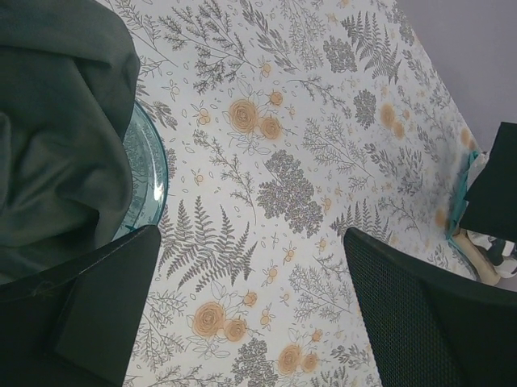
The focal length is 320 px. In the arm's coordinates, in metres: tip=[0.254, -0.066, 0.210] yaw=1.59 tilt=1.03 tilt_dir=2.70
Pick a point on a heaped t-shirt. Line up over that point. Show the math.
Heaped t-shirt: pixel (56, 145)
Going straight down, the gripper lands at: (163, 219)
Error right in the image ≈ -0.069 m
Error up in the image ≈ 0.052 m
Image right, in the arm's axes = (cos(yaw), sin(yaw)) = (cos(1.59), sin(1.59)) = (-0.019, 1.000)
Image up, in the arm's axes = (-sin(yaw), cos(yaw)) = (-1.000, -0.019)
Move = error right · image right + error up · image up = -0.069 · (-0.019, 1.000) + 0.052 · (-1.000, -0.019) = (-0.051, -0.070) m
Target = tip + move = (0.254, -0.066) + (-0.051, -0.070) = (0.203, -0.136) m
Length of the move = √((-0.051)² + (-0.070)²) = 0.087 m
Lined up to begin with (within 0.02 m)? 0.087 ≥ 0.02, so no
